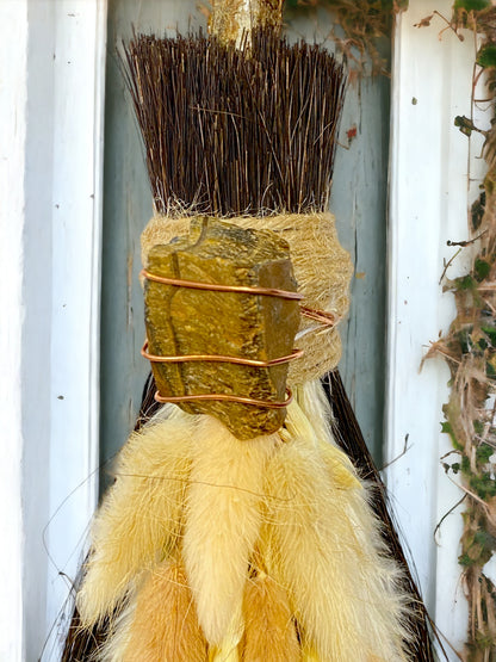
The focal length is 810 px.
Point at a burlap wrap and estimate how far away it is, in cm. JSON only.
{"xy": [308, 271], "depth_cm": 23.3}
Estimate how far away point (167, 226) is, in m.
0.236
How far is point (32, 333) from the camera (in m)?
0.278
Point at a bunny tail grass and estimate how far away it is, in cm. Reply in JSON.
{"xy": [222, 521], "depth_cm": 21.3}
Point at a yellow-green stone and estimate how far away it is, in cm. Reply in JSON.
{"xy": [222, 321], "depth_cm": 20.2}
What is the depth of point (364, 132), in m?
0.302
